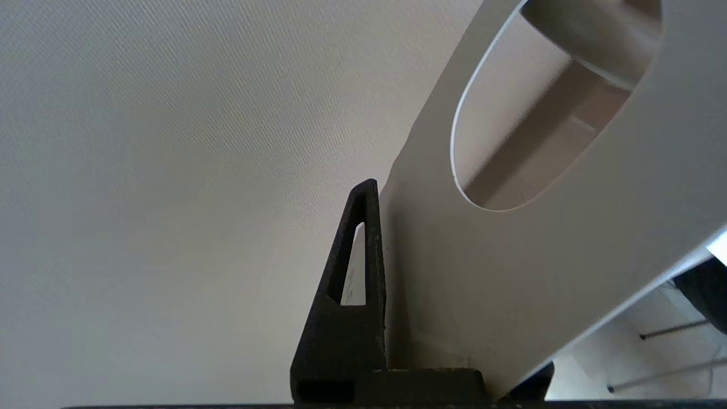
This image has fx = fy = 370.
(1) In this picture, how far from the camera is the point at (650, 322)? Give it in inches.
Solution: Approximately 64 in.
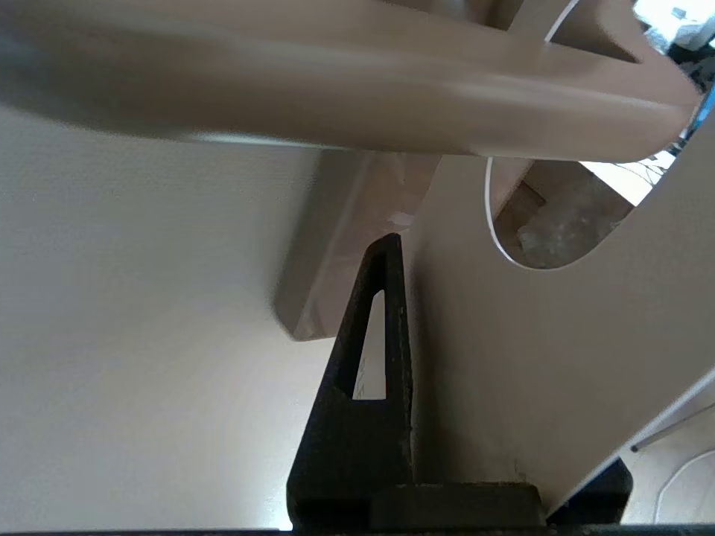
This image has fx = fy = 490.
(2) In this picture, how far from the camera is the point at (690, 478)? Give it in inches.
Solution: Approximately 55 in.
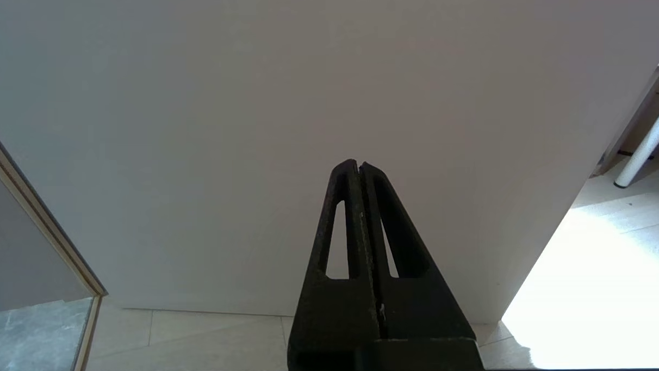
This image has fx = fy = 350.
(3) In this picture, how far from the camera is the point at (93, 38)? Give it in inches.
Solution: Approximately 17 in.
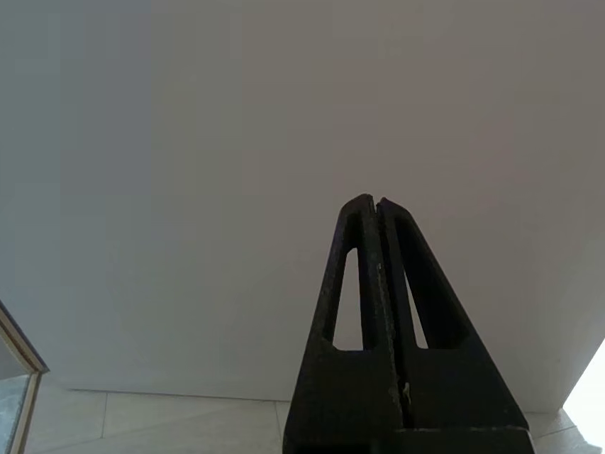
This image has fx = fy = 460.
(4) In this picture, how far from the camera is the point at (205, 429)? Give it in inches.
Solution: Approximately 34 in.
